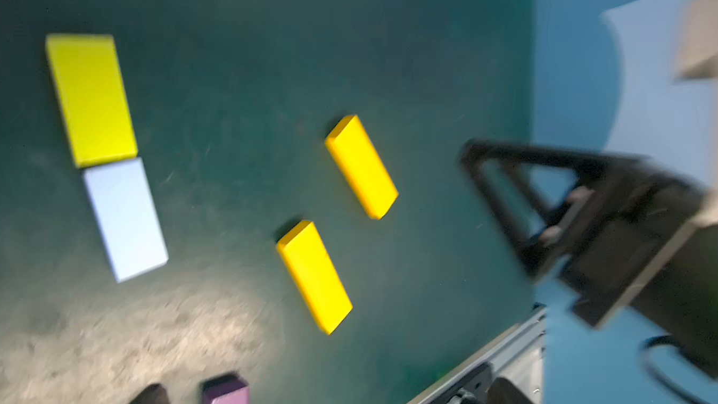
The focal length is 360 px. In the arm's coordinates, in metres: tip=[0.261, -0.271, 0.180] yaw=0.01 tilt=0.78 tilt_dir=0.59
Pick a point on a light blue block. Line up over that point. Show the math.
Light blue block: at (115, 182)
Where the gripper would land: (163, 250)
Error right in the image ≈ -0.024 m
Error up in the image ≈ 0.040 m
Image right, in the arm's axes = (cos(yaw), sin(yaw)) = (cos(0.01), sin(0.01)) = (1.000, 0.010)
Image up, in the arm's axes = (-sin(yaw), cos(yaw)) = (-0.010, 1.000)
Move = error right · image right + error up · image up = -0.024 · (1.000, 0.010) + 0.040 · (-0.010, 1.000) = (-0.024, 0.040) m
New position = tip + move = (0.261, -0.271) + (-0.024, 0.040) = (0.237, -0.231) m
Length of the move = √((-0.024)² + 0.040²) = 0.047 m
Already lined up (within 0.02 m)? 0.047 ≥ 0.02, so no
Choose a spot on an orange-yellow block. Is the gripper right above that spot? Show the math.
Orange-yellow block: at (299, 246)
Where the gripper would land: (163, 250)
Error right in the image ≈ 0.100 m
Error up in the image ≈ -0.015 m
Image right, in the arm's axes = (cos(yaw), sin(yaw)) = (cos(0.01), sin(0.01)) = (1.000, 0.010)
Image up, in the arm's axes = (-sin(yaw), cos(yaw)) = (-0.010, 1.000)
Move = error right · image right + error up · image up = 0.100 · (1.000, 0.010) + (-0.015) · (-0.010, 1.000) = (0.100, -0.014) m
New position = tip + move = (0.261, -0.271) + (0.100, -0.014) = (0.361, -0.285) m
Length of the move = √(0.100² + (-0.014)²) = 0.101 m
Lined up (within 0.02 m)? 0.101 ≥ 0.02, so no
